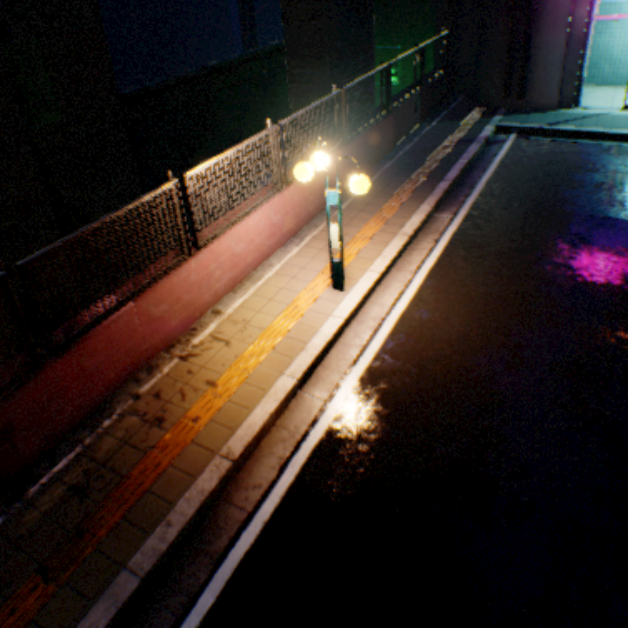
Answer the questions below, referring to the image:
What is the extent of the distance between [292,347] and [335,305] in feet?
3.67

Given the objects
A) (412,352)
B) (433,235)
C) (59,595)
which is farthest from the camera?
(433,235)

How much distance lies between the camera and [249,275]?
29.3ft

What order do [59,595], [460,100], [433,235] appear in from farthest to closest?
[460,100] > [433,235] > [59,595]

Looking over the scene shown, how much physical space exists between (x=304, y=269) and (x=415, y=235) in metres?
2.45

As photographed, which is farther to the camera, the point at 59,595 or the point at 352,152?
the point at 352,152

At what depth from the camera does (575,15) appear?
1392 centimetres

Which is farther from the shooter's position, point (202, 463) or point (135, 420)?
point (135, 420)

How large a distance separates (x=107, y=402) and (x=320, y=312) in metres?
3.18

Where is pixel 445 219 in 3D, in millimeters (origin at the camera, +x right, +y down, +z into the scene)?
(2618, -1958, 10638)

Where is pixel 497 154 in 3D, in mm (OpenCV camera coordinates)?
(4661, -4142, 13402)

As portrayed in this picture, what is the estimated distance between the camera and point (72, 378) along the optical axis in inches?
243

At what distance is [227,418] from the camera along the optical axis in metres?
6.44

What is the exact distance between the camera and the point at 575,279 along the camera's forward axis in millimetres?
8683

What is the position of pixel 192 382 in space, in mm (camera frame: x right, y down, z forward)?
(-1574, 829, 6973)

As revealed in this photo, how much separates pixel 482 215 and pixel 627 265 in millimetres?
2729

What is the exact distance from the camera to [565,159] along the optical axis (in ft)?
42.0

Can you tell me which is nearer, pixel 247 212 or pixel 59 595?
pixel 59 595

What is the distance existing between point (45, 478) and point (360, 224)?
22.3 ft

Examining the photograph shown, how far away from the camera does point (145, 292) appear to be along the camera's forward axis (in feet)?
22.6

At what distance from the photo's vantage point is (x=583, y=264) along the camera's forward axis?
29.6 feet

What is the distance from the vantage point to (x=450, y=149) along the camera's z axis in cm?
1334

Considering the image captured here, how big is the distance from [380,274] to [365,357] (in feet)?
6.08
